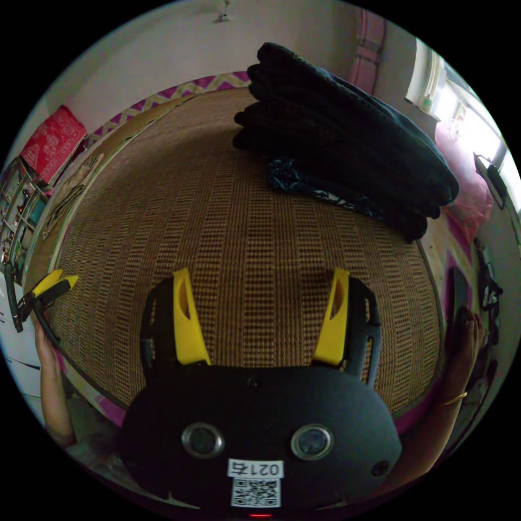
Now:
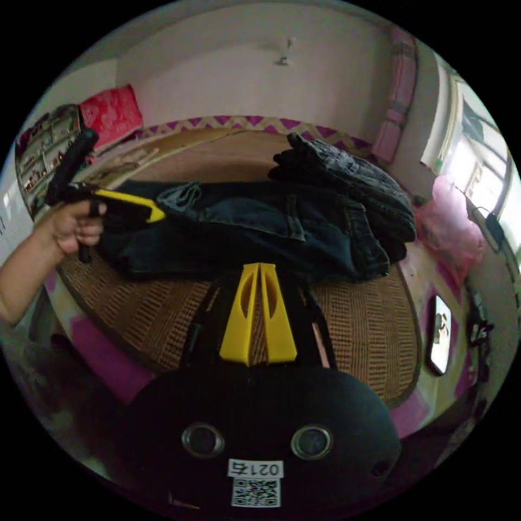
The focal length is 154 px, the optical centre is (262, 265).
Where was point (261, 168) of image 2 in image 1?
[223, 135]
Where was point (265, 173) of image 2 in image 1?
[228, 141]
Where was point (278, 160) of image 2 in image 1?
[242, 121]
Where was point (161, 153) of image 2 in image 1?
[106, 158]
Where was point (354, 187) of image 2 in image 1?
[364, 147]
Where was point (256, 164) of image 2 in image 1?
[216, 131]
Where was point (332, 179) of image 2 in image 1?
[332, 139]
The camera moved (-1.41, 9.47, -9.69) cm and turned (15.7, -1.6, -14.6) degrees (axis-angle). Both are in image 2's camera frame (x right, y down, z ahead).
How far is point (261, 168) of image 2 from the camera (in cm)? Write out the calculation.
In image 1: (223, 135)
Lens distortion: too large to triangulate
Estimated depth ≈ 55.0 cm
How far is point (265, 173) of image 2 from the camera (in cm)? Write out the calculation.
In image 1: (228, 141)
Lens distortion: too large to triangulate
Estimated depth ≈ 51.6 cm
